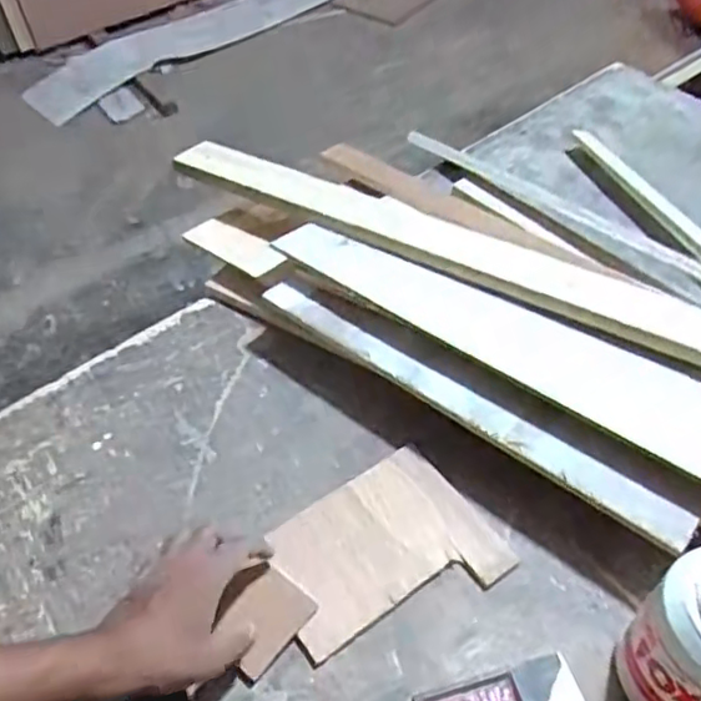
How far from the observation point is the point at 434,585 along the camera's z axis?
0.609 meters

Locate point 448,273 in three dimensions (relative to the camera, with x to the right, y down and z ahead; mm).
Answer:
(101, -79, 748)

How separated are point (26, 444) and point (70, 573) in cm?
15.3

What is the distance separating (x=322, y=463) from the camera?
2.309 ft

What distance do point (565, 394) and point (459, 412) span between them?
104mm

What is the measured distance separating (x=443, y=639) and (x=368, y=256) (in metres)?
0.387

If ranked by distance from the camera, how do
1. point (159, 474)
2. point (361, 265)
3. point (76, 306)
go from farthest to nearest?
1. point (76, 306)
2. point (361, 265)
3. point (159, 474)

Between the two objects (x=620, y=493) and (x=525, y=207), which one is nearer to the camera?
(x=620, y=493)

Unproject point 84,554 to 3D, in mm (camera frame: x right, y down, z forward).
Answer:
(-234, 179, 633)

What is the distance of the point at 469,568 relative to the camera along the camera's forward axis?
61.8 centimetres

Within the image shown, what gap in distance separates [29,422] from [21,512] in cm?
10.2

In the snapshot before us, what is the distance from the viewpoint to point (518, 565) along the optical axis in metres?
0.621

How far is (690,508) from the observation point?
1.920 feet

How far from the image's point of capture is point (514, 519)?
64.8 centimetres

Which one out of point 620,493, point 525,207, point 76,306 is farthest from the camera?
point 76,306

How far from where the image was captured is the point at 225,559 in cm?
54.9

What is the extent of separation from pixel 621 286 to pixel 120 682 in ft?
1.783

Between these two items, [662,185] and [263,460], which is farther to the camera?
[662,185]

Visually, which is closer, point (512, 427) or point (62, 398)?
point (512, 427)

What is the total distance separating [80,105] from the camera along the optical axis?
8.035 feet

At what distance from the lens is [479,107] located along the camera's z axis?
2771mm

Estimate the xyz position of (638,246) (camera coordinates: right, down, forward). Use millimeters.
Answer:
(327, -118, 830)

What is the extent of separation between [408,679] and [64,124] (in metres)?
2.313
